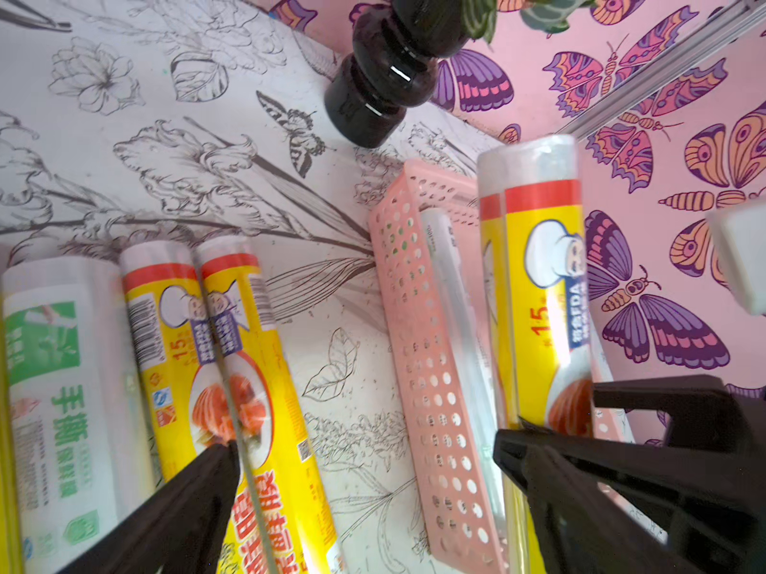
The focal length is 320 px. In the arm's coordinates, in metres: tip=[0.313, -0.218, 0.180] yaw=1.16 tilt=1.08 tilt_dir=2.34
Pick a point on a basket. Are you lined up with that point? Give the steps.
Basket: at (416, 307)
Where the gripper would land if lowered vertically: (250, 463)
Error right in the image ~ 0.117 m
Error up in the image ~ 0.117 m
Image right, in the arm's axes = (cos(yaw), sin(yaw)) = (cos(1.16), sin(1.16)) = (0.399, 0.917)
Image up, in the arm's axes = (-sin(yaw), cos(yaw)) = (-0.917, 0.399)
Move = error right * image right + error up * image up = 0.117 * (0.399, 0.917) + 0.117 * (-0.917, 0.399) = (-0.061, 0.154) m
Target = tip + move = (0.313, -0.218) + (-0.061, 0.154) = (0.252, -0.064) m
Distance to move = sqrt((-0.061)**2 + 0.154**2) = 0.166 m
Lined up (within 0.02 m)? 0.166 >= 0.02, so no
